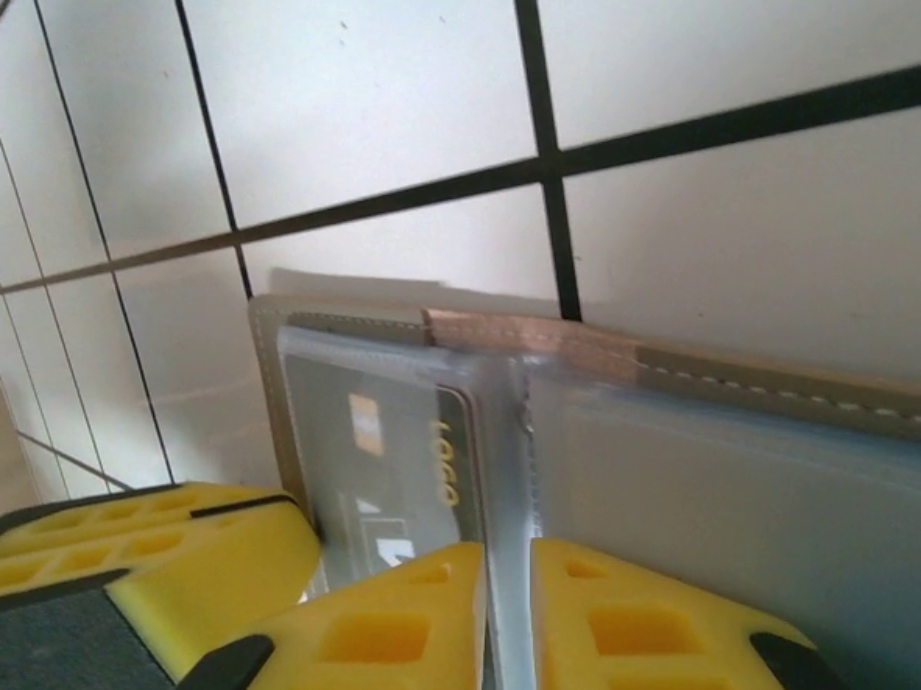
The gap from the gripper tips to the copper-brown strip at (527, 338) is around 0.036 m.
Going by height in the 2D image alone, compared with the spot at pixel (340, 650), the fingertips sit higher.
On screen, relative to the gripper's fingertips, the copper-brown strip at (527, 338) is higher.
